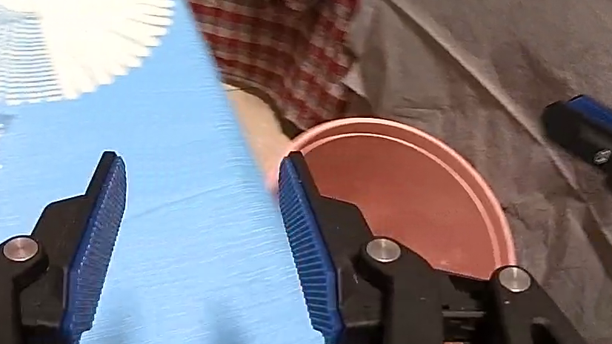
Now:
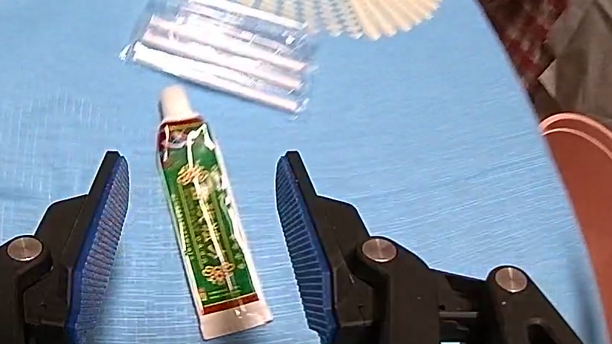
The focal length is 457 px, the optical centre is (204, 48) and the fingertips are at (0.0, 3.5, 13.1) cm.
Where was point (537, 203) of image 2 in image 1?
[218, 232]
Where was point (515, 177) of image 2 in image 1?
[189, 210]
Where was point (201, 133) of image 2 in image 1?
out of view
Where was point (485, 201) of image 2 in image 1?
[151, 237]
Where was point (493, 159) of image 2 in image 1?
[167, 196]
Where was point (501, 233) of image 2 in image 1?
[164, 267]
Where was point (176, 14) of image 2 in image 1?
out of view
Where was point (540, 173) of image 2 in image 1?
[229, 202]
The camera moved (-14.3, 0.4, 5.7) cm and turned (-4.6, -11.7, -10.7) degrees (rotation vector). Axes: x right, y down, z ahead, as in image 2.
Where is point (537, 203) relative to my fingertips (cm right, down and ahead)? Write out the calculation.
Same point in image 1: (218, 232)
Lens distortion: too large to triangulate
Estimated depth ≈ 20.0 cm
Right of the camera ≈ 19.2 cm
Down from the camera ≈ 8.9 cm
From the fingertips = (right, down, depth) - fingertips = (19.2, 8.9, 20.0) - (0.0, 3.5, 13.1) = (19.2, 5.4, 6.9) cm
Between the fingers? no
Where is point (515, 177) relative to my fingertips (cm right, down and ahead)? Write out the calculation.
Same point in image 1: (189, 210)
Lens distortion: too large to triangulate
Estimated depth ≈ 21.2 cm
Right of the camera ≈ 18.0 cm
Down from the camera ≈ 7.5 cm
From the fingertips = (right, down, depth) - fingertips = (18.0, 7.5, 21.2) - (0.0, 3.5, 13.1) = (18.0, 4.0, 8.1) cm
Between the fingers? no
